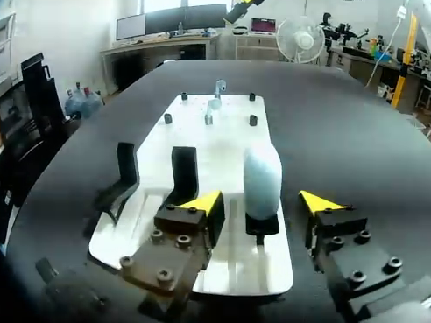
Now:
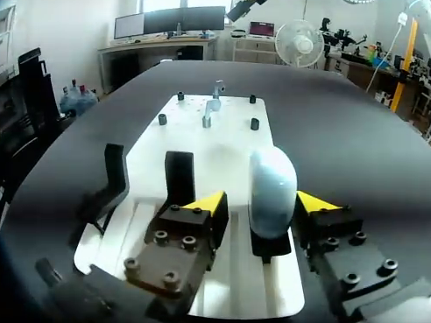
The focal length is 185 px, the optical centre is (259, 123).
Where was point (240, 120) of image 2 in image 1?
[240, 117]
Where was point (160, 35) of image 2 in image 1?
[162, 35]
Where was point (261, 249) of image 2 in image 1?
[254, 229]
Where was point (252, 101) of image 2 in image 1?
[252, 99]
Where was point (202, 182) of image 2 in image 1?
[205, 175]
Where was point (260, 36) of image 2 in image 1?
[262, 32]
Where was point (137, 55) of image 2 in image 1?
[139, 55]
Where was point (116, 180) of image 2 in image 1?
[127, 175]
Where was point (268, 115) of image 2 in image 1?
[267, 111]
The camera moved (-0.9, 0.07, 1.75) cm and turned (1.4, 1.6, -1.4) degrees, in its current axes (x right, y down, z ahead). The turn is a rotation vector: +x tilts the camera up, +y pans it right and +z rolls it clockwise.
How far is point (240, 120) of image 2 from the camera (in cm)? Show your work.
Same point in image 1: (240, 117)
Lens distortion: small
Without the rotation = (240, 117) rotated by (-1.4, -1.6, 1.4) degrees = (235, 121)
Disparity in x = 235 - 240 = -5 px, too small to triangulate
Estimated depth: about 24.5 cm
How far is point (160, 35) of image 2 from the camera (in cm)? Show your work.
Same point in image 1: (162, 35)
Lens distortion: too large to triangulate
Estimated depth: about 202.6 cm
